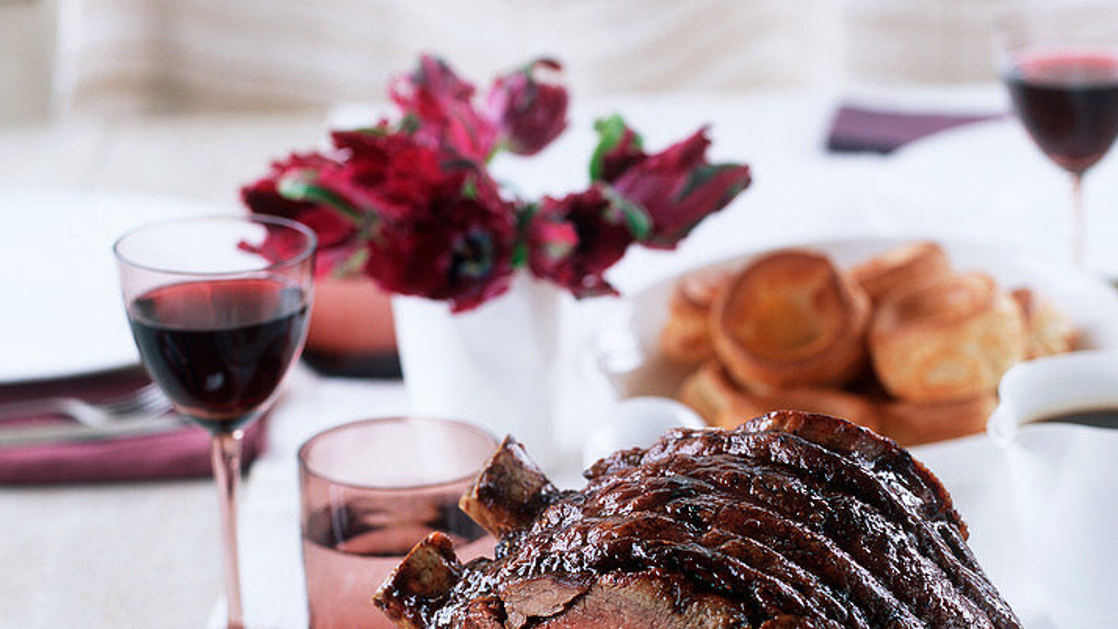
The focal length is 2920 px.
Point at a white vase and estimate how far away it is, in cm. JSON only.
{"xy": [489, 363], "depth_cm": 121.0}
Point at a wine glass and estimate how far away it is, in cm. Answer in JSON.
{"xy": [221, 374], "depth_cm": 104.4}
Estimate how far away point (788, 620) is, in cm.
82.7
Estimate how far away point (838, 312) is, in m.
1.198
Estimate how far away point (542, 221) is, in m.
1.167
